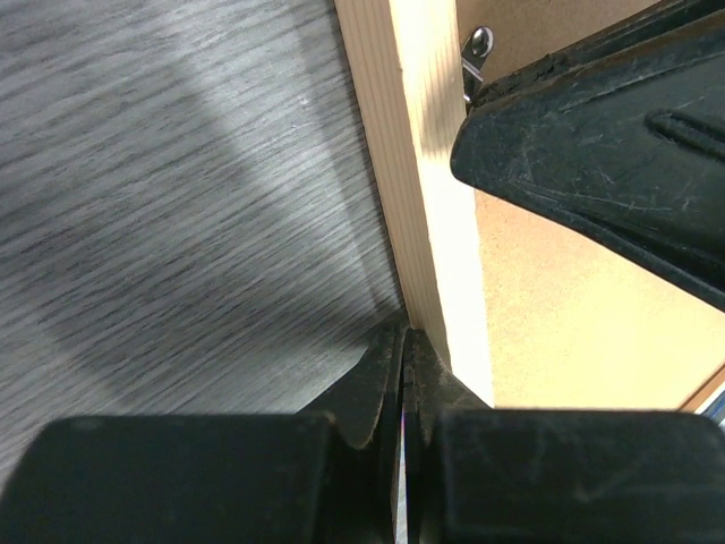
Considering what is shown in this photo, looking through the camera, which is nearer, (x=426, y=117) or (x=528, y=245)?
(x=426, y=117)

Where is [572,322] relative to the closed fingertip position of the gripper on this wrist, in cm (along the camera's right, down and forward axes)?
(7.3, 0.1, 4.0)

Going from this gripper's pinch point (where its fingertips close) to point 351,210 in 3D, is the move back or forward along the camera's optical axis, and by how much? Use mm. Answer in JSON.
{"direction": "back", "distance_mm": 27}

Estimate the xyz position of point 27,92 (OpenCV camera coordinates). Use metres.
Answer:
(-0.052, -0.028, 0.081)

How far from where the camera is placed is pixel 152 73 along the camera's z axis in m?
0.09

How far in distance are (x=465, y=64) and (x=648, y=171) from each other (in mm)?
47

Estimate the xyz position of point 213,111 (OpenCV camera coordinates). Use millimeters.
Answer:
(-28, -30, 96)

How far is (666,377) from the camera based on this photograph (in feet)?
0.94

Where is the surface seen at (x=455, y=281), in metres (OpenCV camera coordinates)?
(0.024, 0.002, 0.123)

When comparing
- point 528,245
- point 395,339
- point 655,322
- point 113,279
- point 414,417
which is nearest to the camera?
point 414,417

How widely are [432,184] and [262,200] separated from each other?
0.04 m

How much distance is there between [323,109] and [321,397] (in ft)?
0.20

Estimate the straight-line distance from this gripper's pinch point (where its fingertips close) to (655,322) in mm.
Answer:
162

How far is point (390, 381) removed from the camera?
97 mm

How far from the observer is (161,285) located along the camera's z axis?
106 millimetres

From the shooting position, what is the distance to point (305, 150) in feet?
0.36

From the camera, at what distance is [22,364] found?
9.9 cm

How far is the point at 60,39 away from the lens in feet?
0.26

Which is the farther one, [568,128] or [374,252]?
[374,252]

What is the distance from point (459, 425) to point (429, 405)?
0.05 m

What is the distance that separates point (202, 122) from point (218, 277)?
33 millimetres

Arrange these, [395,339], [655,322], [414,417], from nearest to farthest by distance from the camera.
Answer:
1. [414,417]
2. [395,339]
3. [655,322]

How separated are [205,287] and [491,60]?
8.3 centimetres

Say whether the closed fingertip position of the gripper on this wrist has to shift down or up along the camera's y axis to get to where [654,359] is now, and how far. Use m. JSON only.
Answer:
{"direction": "down", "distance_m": 0.030}

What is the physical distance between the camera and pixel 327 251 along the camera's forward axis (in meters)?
0.12

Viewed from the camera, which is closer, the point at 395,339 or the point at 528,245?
the point at 395,339

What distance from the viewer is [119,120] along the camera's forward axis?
0.09 meters
